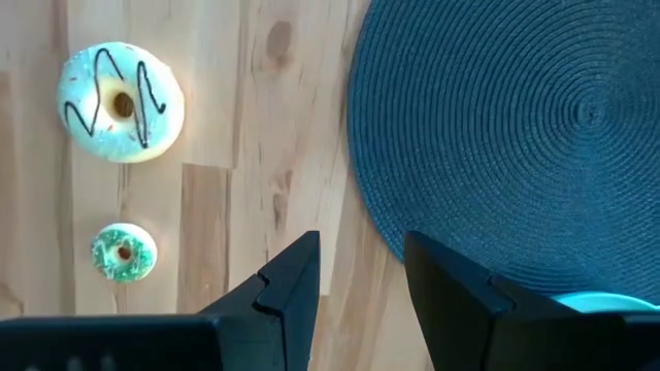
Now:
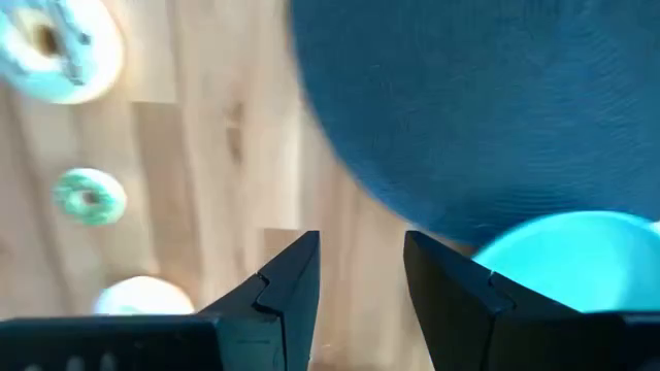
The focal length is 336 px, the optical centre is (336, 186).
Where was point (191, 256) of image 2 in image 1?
hidden
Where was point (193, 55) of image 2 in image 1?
[251, 126]
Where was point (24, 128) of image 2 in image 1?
[69, 180]
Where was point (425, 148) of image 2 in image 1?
[456, 224]
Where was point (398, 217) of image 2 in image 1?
hidden
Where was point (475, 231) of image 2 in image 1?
hidden
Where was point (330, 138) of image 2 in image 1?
[370, 210]
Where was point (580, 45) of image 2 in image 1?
[591, 145]
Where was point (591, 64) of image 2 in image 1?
[600, 160]
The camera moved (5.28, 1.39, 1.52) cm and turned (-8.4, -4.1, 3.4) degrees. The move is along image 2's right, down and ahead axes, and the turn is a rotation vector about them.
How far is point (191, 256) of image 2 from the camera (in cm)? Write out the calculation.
Match in image 1: hidden, so can't triangulate
Estimated depth ≈ 30.7 cm
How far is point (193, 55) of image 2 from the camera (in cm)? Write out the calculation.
Match in image 1: (251, 126)
Lens distortion: small
Without the rotation = (251, 126) rotated by (8.4, 4.1, -3.4) degrees = (269, 79)
Parallax in x = 269 - 193 = 76 px
Pixels from centre = 269 - 336 = -67 px
Depth = (focal length * move right - pixels from centre * move ahead) / parallax = (336 * 5.28 - (-67) * 1.52) / 76 = (1774.08 - (-101.84)) / 76 = 1875.92 / 76 = 24.7 cm
